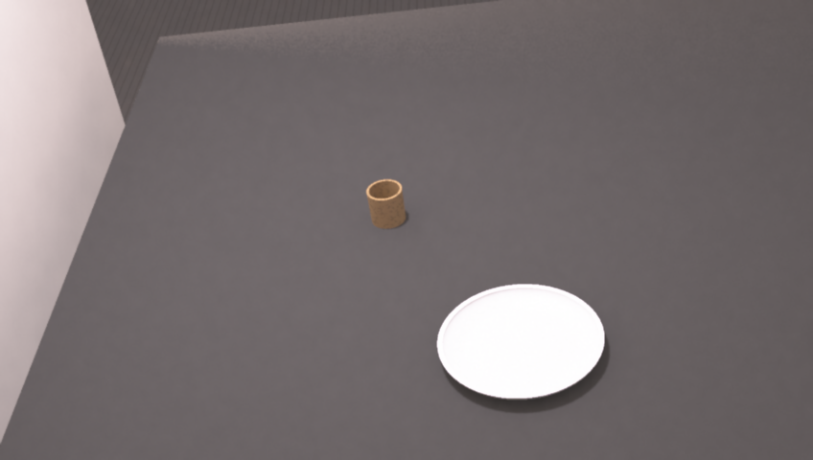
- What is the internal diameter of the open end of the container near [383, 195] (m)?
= 0.030
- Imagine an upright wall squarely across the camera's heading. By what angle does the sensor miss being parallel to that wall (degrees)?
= 37
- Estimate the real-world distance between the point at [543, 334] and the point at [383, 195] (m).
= 0.243
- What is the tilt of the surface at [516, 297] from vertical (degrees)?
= 64
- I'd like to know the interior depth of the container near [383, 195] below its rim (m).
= 0.026
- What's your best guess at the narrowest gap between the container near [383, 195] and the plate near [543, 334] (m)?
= 0.145
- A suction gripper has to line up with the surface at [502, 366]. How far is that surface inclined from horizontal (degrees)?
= 0
